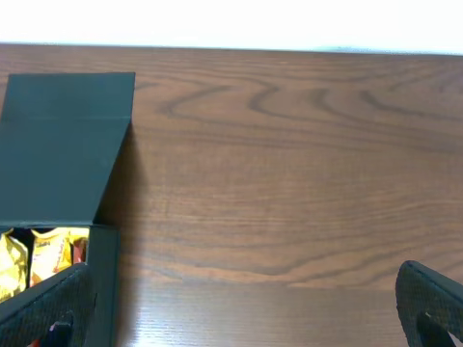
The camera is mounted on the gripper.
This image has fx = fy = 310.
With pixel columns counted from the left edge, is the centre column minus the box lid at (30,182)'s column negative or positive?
Positive
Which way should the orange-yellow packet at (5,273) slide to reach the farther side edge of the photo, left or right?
Right
